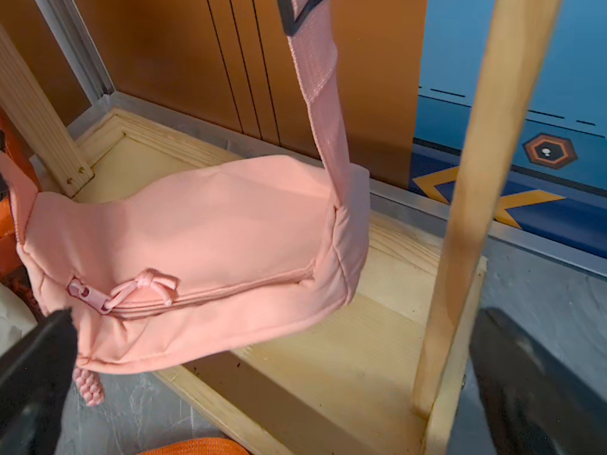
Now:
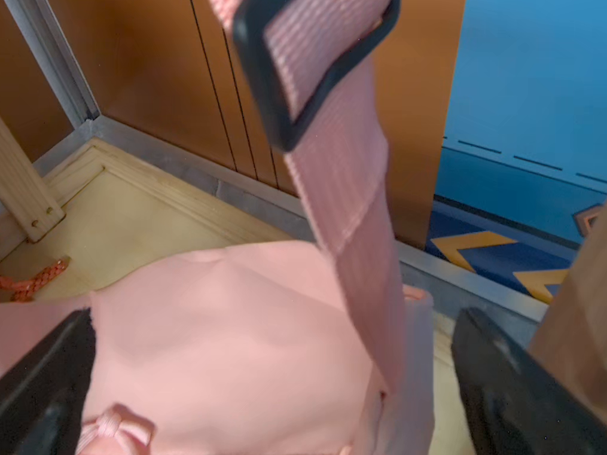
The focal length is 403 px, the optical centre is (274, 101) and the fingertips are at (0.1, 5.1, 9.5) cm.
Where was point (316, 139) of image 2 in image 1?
[302, 36]
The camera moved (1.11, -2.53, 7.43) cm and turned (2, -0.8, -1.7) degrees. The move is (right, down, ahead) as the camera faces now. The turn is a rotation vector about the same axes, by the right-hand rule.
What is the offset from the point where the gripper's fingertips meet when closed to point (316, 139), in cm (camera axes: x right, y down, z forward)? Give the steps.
In image 1: (302, 36)
Lens distortion: small, but non-square pixels can throw off triangulation
Estimated depth ~ 7.9 cm
Right of the camera = (x - centre x) * depth / focal length = (316 - 274) * 7.9 / 403 = 0.8 cm
Down from the camera = (y - centre y) * depth / focal length = (139 - 101) * 7.9 / 403 = 0.7 cm
From the fingertips = (right, down, depth) - fingertips = (0.8, 0.7, 7.9) - (0.1, 5.1, 9.5) = (0.7, -4.4, -1.6) cm
Between the fingers? no
